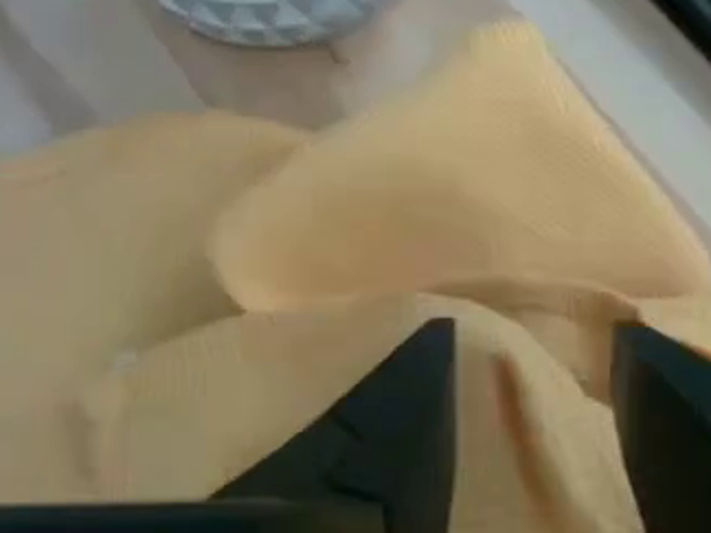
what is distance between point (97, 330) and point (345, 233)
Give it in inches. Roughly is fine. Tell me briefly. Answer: Approximately 4 in.
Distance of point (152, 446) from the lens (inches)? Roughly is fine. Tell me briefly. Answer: 10 in or so.
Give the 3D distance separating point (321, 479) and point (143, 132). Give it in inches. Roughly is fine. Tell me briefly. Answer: approx 10 in
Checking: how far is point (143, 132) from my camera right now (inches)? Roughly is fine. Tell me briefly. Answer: Close to 11 in.
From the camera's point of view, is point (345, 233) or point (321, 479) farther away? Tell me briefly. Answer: Point (345, 233) is further away.
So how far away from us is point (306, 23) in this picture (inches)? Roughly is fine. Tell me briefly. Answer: About 11 in.
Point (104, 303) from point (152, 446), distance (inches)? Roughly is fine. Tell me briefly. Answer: It comes to 2 in.
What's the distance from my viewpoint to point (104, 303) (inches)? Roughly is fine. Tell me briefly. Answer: It's roughly 11 in from the lens.
